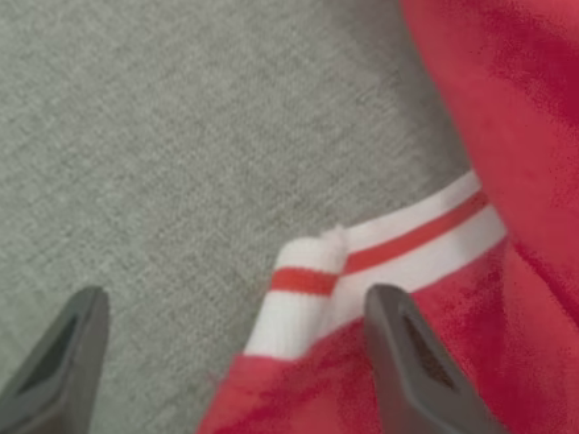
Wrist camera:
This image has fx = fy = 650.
**Question:** The point at <520, 311> is how far from the camera?
(A) 20.3 centimeters
(B) 10.8 centimeters
**Answer:** (B) 10.8 centimeters

**Question:** How far does the point at <355, 170> lie from the point of view of this shot?
(A) 13.5 centimeters
(B) 97.0 centimeters
(C) 26.1 centimeters
(D) 50.3 centimeters
**Answer:** (A) 13.5 centimeters

**Question:** nearer the camera? the point at <182, 49> or the point at <56, 222>
(A) the point at <182, 49>
(B) the point at <56, 222>
**Answer:** (B) the point at <56, 222>

**Question:** Identify the one closer to the camera: the point at <501, 191> or the point at <338, 70>.
(A) the point at <501, 191>
(B) the point at <338, 70>
**Answer:** (A) the point at <501, 191>

**Question:** What is the true 3D distance from the striped cuff at <368, 263> to the point at <355, 170>?
**Answer:** 2.3 centimeters

**Question:** Quick one: depth of the striped cuff at <368, 263>?
(A) 25.7 centimeters
(B) 12.1 centimeters
(C) 54.8 centimeters
(D) 116.9 centimeters
**Answer:** (B) 12.1 centimeters

**Question:** Calculate the distance from the point at <182, 49> to the point at <501, 191>.
(A) 7.9 centimeters
(B) 45.0 centimeters
(C) 25.2 centimeters
(D) 14.1 centimeters
**Answer:** (A) 7.9 centimeters

**Question:** How far is the point at <520, 311> located from the point at <338, 70>?
(A) 14.5 centimeters
(B) 7.0 centimeters
(C) 20.9 centimeters
(D) 10.1 centimeters
**Answer:** (B) 7.0 centimeters

